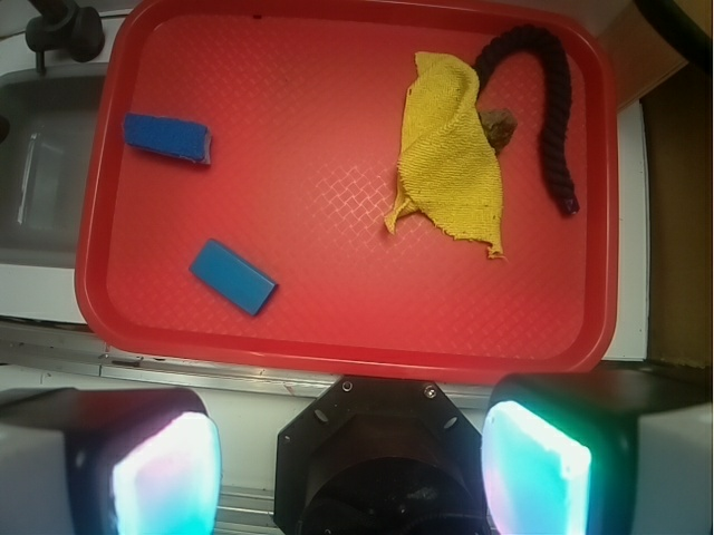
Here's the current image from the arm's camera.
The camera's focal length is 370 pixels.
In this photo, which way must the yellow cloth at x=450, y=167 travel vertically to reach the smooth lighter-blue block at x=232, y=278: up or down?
Down

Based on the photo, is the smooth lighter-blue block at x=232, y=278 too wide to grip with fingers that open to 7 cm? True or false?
False

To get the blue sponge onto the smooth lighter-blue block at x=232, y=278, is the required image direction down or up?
Down

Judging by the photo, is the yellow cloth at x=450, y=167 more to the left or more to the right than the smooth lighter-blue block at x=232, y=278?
Right

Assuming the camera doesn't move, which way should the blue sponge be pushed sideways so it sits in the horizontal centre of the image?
Right

